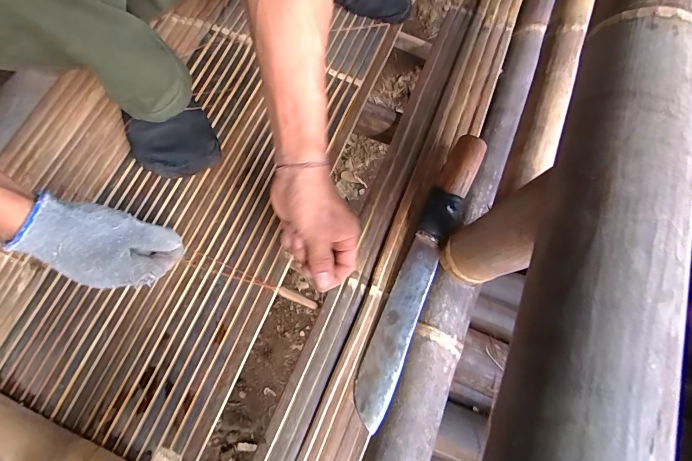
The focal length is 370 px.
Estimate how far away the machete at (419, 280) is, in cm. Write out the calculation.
Edge pixels: (472, 135), (361, 422)
Physical span ~ 34.7 cm
Span in pixels = sqrt((472 - 361)**2 + (422 - 135)**2) = 308 px
Distance = focal length * physical span / span in pixels = 370 * 34.7 / 308 = 41.7 cm
